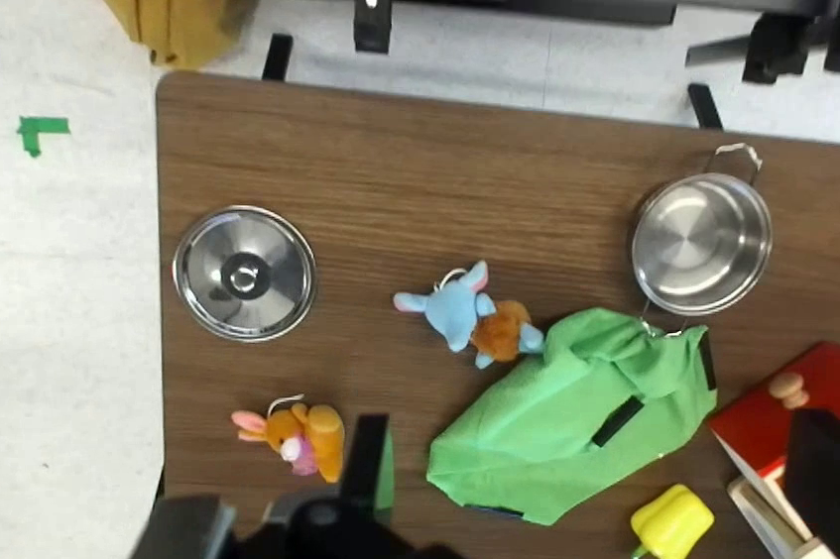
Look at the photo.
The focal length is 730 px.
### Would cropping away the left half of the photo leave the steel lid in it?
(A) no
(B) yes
(A)

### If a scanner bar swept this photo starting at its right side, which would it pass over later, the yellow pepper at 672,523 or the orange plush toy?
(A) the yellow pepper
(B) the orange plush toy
(B)

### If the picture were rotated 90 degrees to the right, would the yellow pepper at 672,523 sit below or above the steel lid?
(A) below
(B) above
(A)

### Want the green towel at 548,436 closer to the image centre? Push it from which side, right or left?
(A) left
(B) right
(B)

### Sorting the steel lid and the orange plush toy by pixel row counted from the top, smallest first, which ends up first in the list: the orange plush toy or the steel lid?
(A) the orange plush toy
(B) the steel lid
(B)

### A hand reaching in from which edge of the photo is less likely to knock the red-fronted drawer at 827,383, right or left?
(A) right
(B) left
(B)

